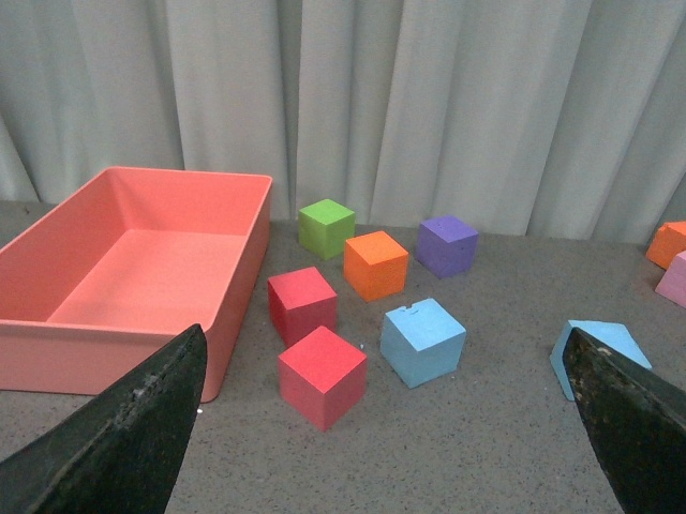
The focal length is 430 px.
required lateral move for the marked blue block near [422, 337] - Right
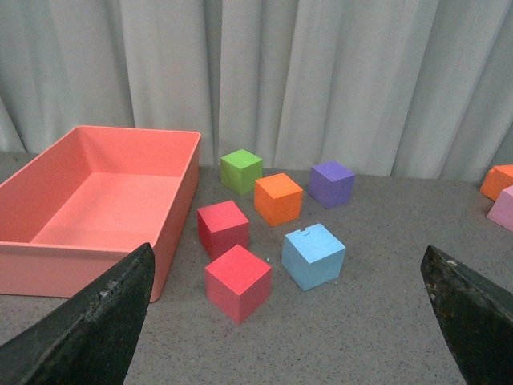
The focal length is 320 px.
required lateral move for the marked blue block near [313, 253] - Right
